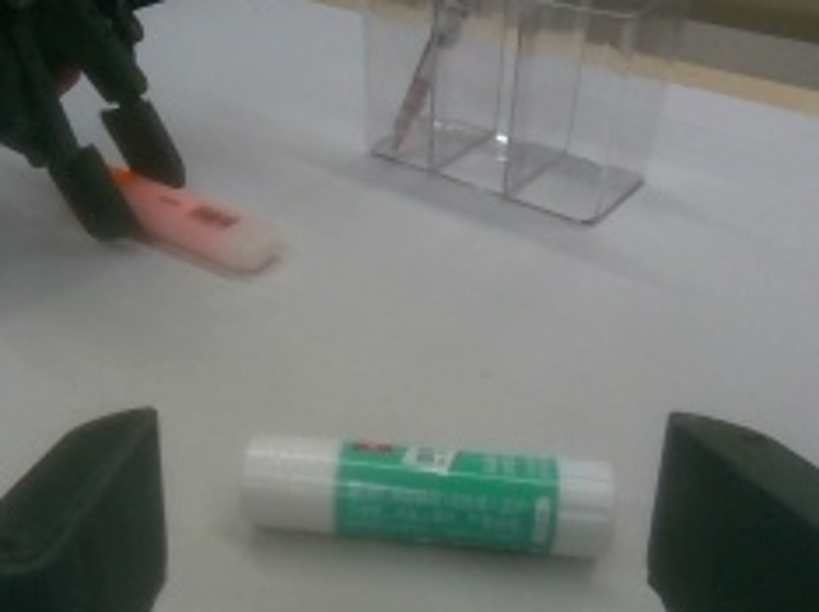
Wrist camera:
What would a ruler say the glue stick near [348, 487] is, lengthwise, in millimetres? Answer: It measures roughly 94 mm.
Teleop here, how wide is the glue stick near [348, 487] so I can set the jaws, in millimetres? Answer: Approximately 24 mm.
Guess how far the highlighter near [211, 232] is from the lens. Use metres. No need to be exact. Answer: The depth is 0.31 m.
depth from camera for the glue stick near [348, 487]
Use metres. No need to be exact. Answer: Close to 0.20 m.
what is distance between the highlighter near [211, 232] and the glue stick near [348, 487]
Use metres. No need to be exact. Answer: ~0.16 m
